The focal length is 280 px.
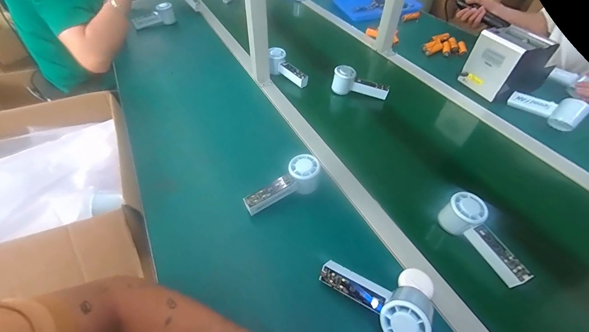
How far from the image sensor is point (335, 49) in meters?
1.173

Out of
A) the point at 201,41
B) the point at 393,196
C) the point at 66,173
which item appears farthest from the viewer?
the point at 393,196

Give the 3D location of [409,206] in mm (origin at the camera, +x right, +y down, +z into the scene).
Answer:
(471, 168, 1139)

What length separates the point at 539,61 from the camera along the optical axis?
2.223 ft

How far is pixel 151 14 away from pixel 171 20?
0.237ft

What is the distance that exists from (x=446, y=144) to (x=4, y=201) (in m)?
1.179

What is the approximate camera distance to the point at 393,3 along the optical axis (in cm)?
84.0

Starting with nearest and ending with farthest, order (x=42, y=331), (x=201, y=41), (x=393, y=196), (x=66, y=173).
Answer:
(x=42, y=331) < (x=66, y=173) < (x=201, y=41) < (x=393, y=196)

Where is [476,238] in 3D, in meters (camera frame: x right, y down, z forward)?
(0.296, 0.118, 0.451)

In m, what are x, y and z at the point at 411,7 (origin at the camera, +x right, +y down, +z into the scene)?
(0.471, -0.640, 1.121)

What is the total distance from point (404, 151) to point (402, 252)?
71.7cm

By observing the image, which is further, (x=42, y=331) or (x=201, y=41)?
(x=201, y=41)

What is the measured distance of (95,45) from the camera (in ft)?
2.363

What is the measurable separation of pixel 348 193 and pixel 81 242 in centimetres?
48.0

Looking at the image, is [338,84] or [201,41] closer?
[338,84]

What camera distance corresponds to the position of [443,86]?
81.6 centimetres

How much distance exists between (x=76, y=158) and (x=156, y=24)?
0.656 meters

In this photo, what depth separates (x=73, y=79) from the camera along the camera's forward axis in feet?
3.098

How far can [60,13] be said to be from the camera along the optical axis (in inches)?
27.81

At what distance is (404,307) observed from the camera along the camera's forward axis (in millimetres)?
342

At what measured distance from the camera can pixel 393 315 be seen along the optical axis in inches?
13.60

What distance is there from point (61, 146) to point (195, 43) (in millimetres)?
605

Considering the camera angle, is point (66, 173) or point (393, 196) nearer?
point (66, 173)
